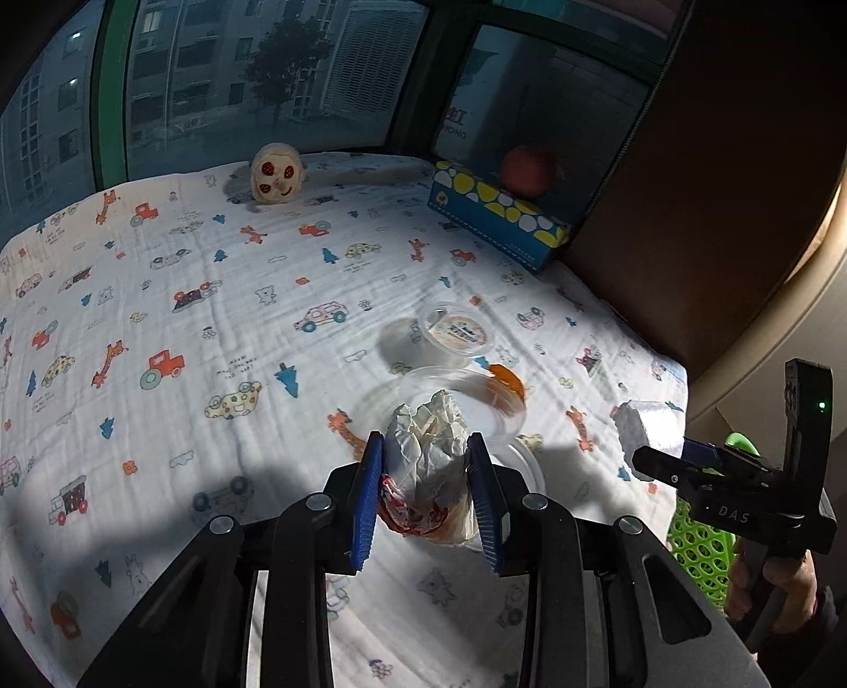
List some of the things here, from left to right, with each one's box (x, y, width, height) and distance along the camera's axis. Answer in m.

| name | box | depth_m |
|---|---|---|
| round beige toy | [250, 143, 55, 61] | 0.348 |
| clear plastic bowl | [375, 367, 151, 87] | 0.271 |
| blue tissue box | [428, 161, 143, 110] | 0.417 |
| orange plastic object | [489, 364, 36, 38] | 0.266 |
| red ball | [500, 146, 56, 54] | 0.382 |

